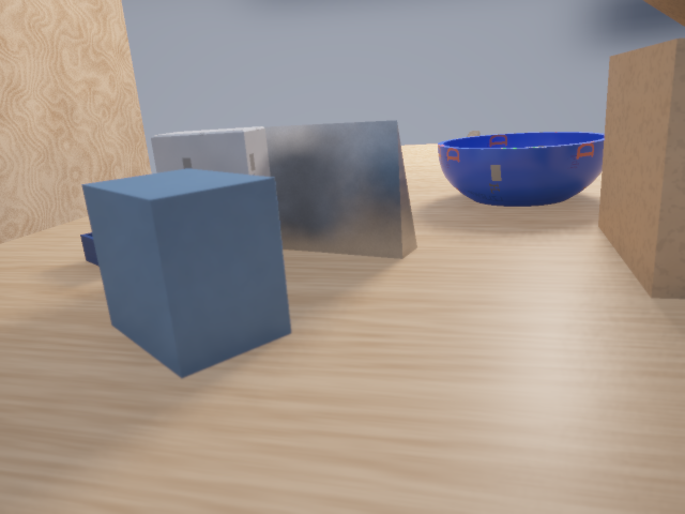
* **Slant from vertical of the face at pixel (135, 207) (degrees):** 0°
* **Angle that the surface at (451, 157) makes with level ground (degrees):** 86°
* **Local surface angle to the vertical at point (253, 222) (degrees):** 0°
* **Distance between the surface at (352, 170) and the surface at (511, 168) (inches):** 5 in
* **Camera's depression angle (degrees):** 17°
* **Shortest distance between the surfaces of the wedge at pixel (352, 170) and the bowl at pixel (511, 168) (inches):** 4 in
